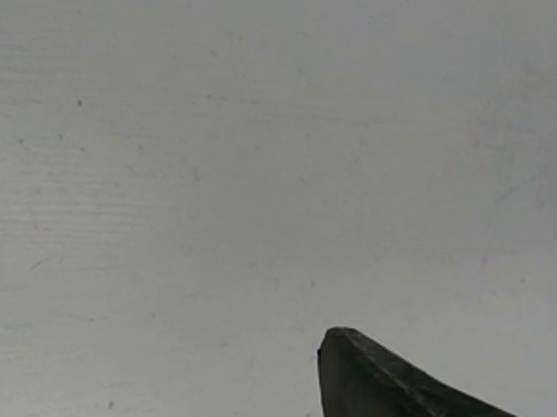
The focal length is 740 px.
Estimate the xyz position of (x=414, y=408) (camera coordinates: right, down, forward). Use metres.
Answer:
(0.018, 0.027, 0.102)

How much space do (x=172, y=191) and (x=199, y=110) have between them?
45 millimetres

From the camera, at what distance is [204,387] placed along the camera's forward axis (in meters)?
0.35

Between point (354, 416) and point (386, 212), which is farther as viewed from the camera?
point (386, 212)

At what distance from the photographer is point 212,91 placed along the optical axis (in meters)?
0.38

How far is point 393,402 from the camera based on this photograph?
0.11m

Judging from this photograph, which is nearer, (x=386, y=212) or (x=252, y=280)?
(x=252, y=280)

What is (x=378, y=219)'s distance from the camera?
0.44m

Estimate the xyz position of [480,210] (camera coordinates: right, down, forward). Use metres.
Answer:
(0.125, 0.002, 0.501)

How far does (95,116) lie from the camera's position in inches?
13.25

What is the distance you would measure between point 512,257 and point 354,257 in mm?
140

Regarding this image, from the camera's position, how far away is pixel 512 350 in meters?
0.51

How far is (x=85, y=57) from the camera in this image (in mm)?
337

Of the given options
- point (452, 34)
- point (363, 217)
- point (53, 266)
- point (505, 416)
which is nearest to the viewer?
point (505, 416)

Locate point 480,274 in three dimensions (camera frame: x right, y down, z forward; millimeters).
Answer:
(124, 42, 494)

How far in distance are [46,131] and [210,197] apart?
90mm

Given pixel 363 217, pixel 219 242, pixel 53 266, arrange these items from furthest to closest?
1. pixel 363 217
2. pixel 219 242
3. pixel 53 266

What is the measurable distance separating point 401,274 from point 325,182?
76mm

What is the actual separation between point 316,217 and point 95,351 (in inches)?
5.83

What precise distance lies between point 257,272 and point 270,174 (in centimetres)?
5.3

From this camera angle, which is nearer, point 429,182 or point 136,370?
point 136,370

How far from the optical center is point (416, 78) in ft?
1.56

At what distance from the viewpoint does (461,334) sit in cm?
47.6
